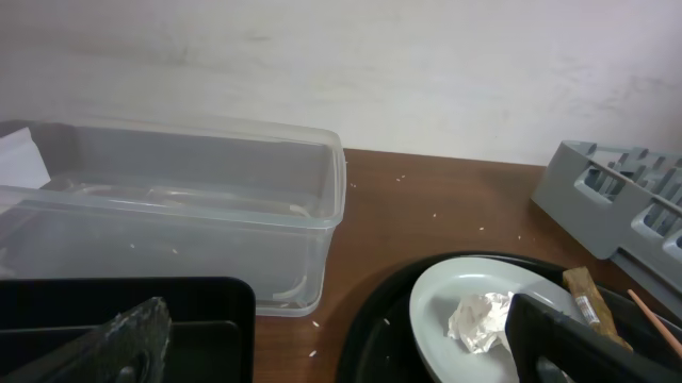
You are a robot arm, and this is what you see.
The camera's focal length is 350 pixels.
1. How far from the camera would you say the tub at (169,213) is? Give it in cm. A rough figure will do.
Roughly 23 cm.
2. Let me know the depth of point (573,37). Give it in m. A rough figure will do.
Roughly 0.58 m.
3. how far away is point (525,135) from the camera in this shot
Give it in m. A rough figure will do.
Roughly 0.67 m.
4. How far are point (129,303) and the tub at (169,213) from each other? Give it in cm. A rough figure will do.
Roughly 9 cm.
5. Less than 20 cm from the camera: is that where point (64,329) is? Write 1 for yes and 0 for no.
0
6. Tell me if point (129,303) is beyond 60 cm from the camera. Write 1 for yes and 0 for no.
0
